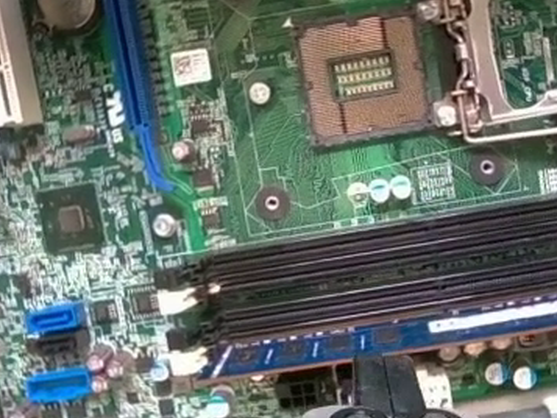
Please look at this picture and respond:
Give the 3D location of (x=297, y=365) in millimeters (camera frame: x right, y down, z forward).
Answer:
(6, 48, 192)

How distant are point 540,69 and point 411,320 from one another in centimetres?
9.5

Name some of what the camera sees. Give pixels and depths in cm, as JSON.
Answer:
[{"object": "ram", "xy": [464, 326], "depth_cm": 18.4}, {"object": "processor socket", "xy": [358, 80], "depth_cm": 20.6}]

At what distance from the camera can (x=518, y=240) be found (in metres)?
0.202

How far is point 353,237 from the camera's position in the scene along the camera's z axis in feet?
0.683

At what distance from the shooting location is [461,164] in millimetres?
206

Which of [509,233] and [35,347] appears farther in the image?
[35,347]

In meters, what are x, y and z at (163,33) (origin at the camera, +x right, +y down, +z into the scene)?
(-0.039, -0.060, 0.214)

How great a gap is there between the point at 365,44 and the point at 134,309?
124mm

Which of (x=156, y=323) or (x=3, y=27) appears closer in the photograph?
(x=3, y=27)

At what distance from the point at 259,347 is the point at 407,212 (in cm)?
6.7

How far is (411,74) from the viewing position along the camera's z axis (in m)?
0.203

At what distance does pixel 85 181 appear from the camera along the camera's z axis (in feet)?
0.736

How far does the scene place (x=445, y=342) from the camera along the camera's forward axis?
6.99 inches

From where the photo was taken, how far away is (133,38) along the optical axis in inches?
8.08

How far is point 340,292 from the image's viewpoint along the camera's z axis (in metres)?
0.212

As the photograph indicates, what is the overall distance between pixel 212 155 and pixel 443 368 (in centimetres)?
11.0
